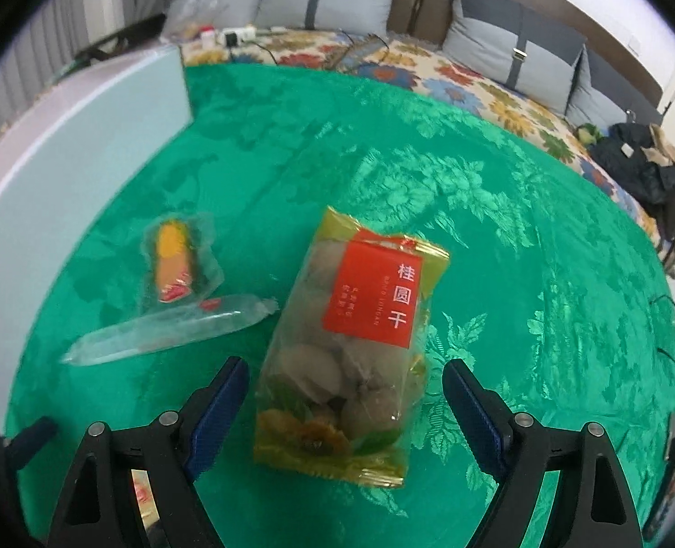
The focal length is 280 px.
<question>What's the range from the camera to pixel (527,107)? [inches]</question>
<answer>25.9 inches</answer>
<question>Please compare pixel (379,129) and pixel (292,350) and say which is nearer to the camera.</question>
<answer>pixel (292,350)</answer>
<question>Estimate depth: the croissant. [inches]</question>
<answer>I'd need a view that shows the croissant, and this one doesn't.</answer>
